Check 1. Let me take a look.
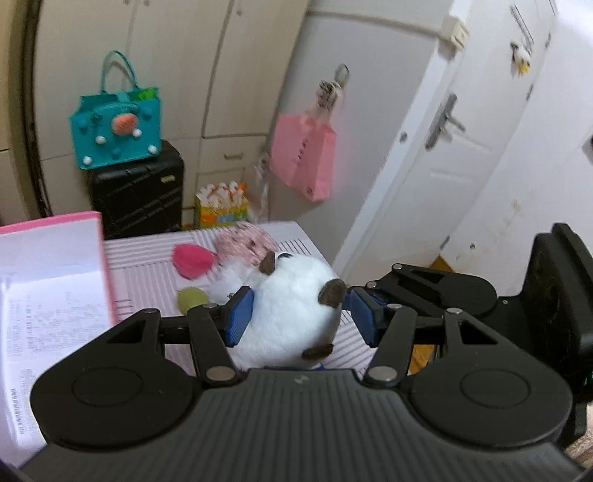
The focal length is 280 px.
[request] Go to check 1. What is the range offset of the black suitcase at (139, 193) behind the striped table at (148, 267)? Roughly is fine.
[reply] Roughly 0.44 m
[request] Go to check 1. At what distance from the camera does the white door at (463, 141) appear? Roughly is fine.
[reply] Roughly 0.95 m
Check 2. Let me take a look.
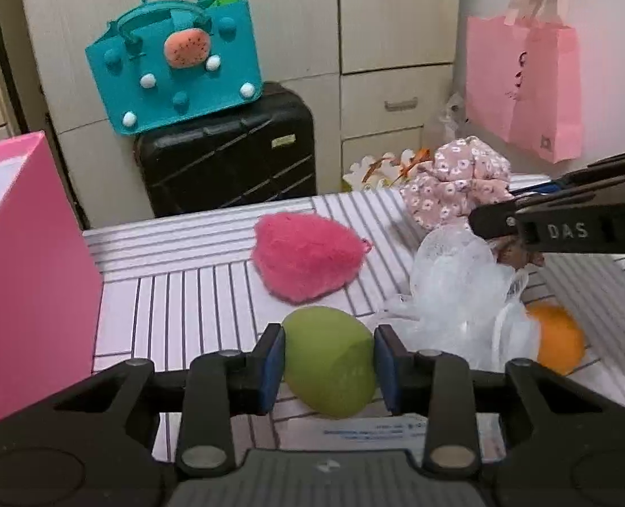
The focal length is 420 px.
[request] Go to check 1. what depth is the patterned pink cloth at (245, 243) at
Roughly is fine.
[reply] Roughly 0.44 m
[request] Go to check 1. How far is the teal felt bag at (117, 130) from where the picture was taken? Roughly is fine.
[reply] Roughly 0.64 m
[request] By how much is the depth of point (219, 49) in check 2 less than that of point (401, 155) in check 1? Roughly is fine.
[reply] 0.16 m
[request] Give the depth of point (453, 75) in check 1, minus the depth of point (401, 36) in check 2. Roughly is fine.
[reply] -0.28 m
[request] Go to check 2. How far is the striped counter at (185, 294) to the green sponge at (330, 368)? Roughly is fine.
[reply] Roughly 0.13 m
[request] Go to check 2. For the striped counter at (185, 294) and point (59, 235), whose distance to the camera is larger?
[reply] The striped counter at (185, 294)
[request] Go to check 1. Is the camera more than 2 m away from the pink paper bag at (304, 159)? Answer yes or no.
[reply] No
